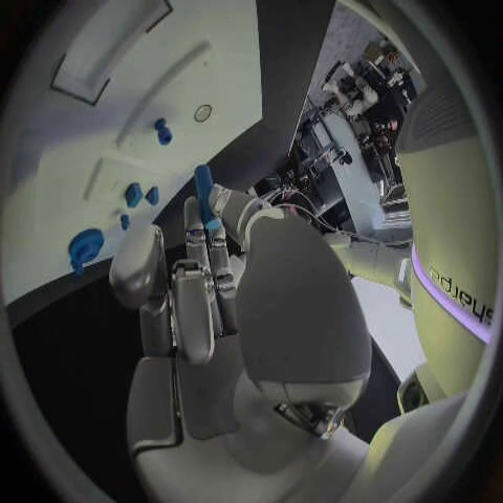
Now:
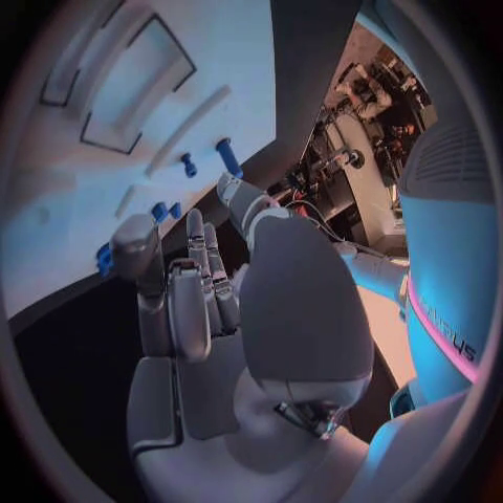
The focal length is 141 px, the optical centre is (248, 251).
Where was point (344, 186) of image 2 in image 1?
[332, 183]
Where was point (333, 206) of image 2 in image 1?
[323, 203]
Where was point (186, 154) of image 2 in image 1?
[160, 120]
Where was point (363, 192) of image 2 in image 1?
[351, 189]
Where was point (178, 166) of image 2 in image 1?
[152, 133]
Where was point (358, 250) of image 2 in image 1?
[353, 239]
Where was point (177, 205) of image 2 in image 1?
[154, 190]
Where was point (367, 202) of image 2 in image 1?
[355, 199]
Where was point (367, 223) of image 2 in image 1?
[356, 220]
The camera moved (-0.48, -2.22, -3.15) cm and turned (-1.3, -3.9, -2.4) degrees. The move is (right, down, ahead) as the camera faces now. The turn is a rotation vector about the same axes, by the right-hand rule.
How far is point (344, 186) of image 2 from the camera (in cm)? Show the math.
In image 1: (332, 183)
Lens distortion: too large to triangulate
Estimated depth ≈ 121.7 cm
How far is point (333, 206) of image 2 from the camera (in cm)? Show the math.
In image 1: (323, 203)
Lens distortion: too large to triangulate
Estimated depth ≈ 128.6 cm
